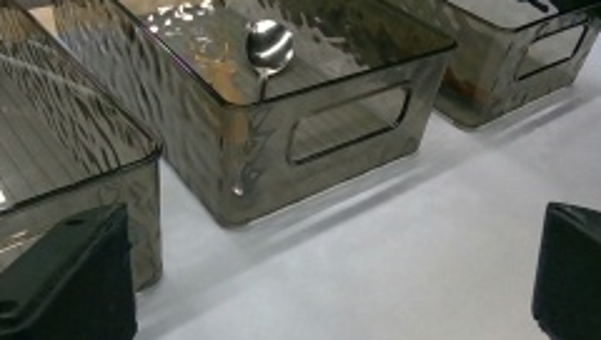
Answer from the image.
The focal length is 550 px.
If you stretched a string from pixel <359, 243> straight to pixel <3, 16>, how long would it be? Answer in mm. No need to be exact. Just the number.
241
Identify whichever of pixel <309, 181> and pixel <331, 73> lies farther from the camera.
pixel <331, 73>
what depth is pixel <41, 168> at
Answer in mm. No need to be exact. Just the number.
297
Pixel <174, 156> is it farther from camera than pixel <216, 308>? Yes or no?
yes
What distance is pixel <359, 243> from the camera at? Answer in mm. No need to be exact. Just the number.
286
Would you say pixel <3, 16> sits under 100 millimetres away from the camera? Yes or no?
no
